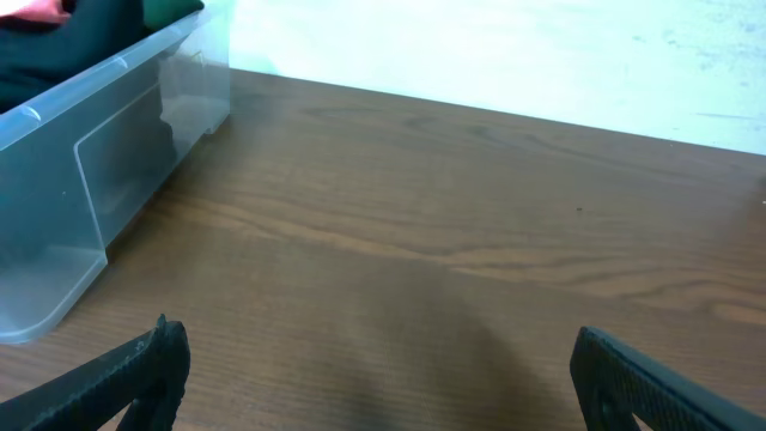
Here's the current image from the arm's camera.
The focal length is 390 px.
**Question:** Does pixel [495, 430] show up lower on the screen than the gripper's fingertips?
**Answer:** yes

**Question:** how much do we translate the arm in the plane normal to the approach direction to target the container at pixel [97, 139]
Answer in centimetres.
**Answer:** left by 19.2; up by 0.9

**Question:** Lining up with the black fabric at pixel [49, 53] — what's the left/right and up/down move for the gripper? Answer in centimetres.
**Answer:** left by 20.5; up by 6.3

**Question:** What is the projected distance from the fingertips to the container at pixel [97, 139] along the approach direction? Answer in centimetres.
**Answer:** 18.4

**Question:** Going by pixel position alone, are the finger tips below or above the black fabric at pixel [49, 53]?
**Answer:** below

